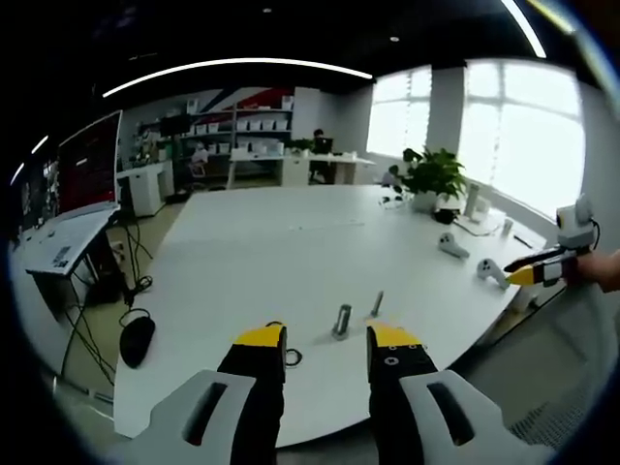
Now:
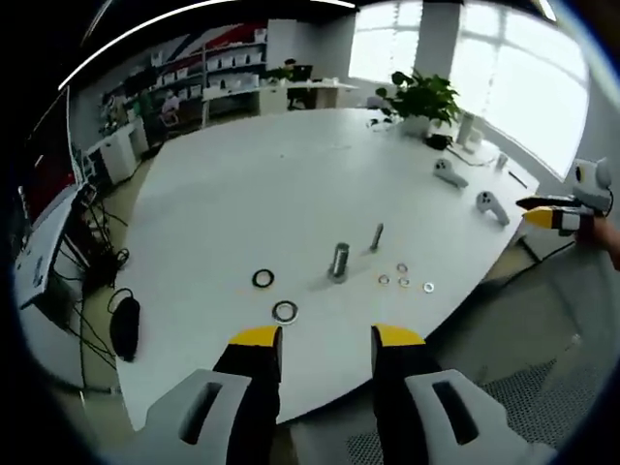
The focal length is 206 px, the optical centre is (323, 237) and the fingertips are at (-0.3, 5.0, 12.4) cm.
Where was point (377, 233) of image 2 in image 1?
[378, 300]
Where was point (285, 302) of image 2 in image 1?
[292, 350]
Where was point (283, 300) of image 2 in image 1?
[290, 348]
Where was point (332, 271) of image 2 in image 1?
[336, 330]
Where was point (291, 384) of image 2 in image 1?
[289, 417]
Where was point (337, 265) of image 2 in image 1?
[340, 324]
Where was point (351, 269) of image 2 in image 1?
[352, 329]
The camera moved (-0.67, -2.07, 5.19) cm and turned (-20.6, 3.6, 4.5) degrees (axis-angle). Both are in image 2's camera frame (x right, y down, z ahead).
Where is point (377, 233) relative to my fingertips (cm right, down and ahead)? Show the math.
Match in image 1: (378, 300)
Lens distortion: too large to triangulate
Depth by eye: about 32.0 cm
Right of the camera: about 8.5 cm
Down from the camera: about -0.5 cm
From the fingertips = (right, down, depth) - fingertips = (8.5, -0.5, 32.0) - (-0.3, 5.0, 12.4) = (8.8, -5.5, 19.6) cm
Between the fingers? no
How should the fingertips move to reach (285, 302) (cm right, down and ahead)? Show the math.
Match in image 1: (292, 350)
Lens distortion: too large to triangulate
Depth by eye: about 27.8 cm
Right of the camera: about -5.4 cm
Down from the camera: about 9.2 cm
From the fingertips = (right, down, depth) - fingertips = (-5.4, 9.2, 27.8) - (-0.3, 5.0, 12.4) = (-5.1, 4.2, 15.4) cm
Between the fingers? no
